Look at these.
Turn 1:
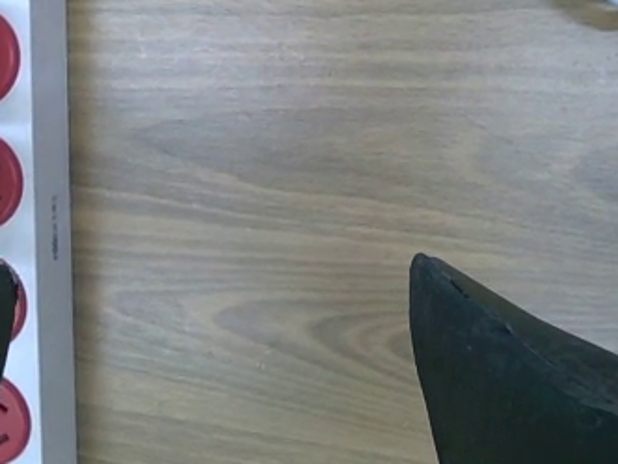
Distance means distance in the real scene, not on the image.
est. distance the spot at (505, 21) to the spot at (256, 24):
8.7 centimetres
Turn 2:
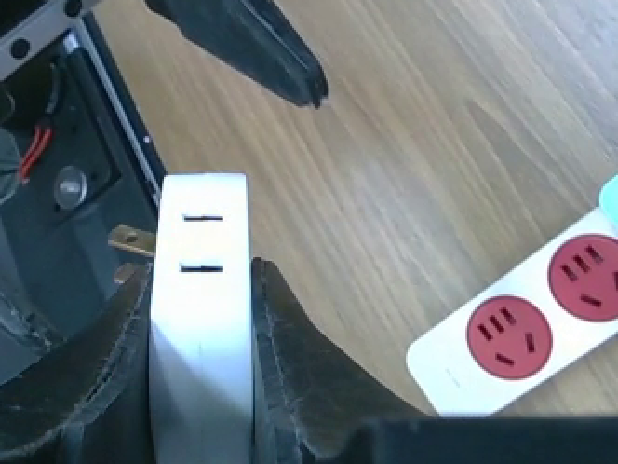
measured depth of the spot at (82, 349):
9.5 centimetres
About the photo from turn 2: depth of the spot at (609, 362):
34.9 centimetres
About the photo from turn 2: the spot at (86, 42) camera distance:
50.5 centimetres
